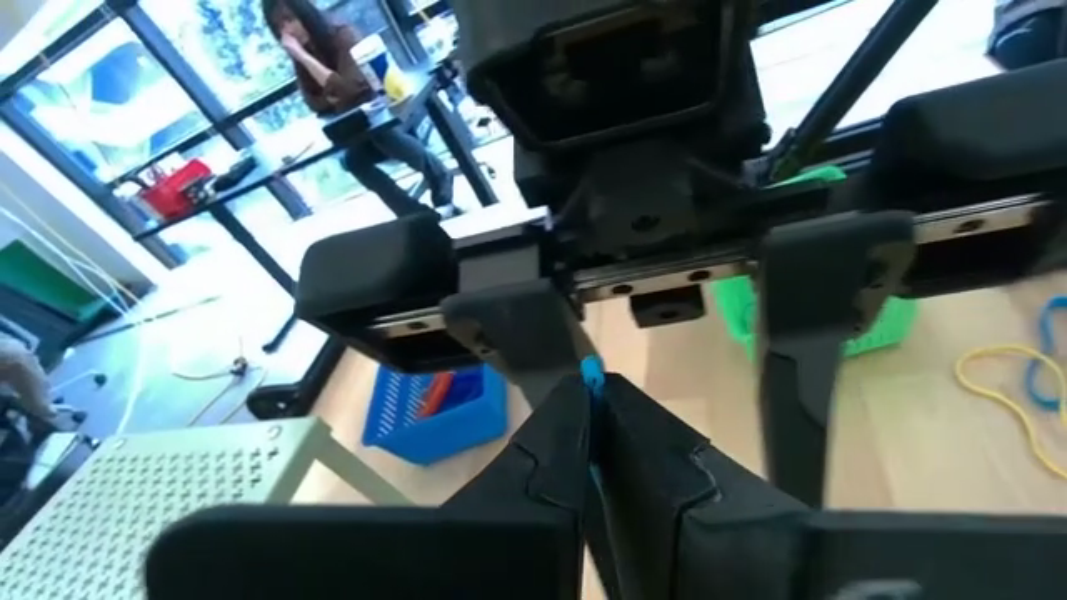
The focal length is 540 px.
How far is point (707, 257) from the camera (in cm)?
13.8
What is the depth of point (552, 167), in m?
0.128
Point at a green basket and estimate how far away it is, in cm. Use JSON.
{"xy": [736, 294], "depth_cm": 37.7}
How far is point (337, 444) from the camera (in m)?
0.309
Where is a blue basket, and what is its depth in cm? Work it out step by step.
Position in the image: (469, 424)
Edge pixels: (369, 415), (505, 415)
Size in pixels = 505 − 369 = 136 px
Actual size ≈ 11.8 cm
Distance = focal length × actual size ÷ size in pixels = 540 × 11.8 ÷ 136 = 46.9 cm
